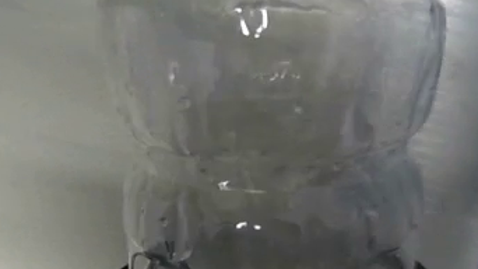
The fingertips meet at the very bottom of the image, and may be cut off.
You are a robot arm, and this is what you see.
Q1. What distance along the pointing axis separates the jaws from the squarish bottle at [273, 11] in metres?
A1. 0.030 metres

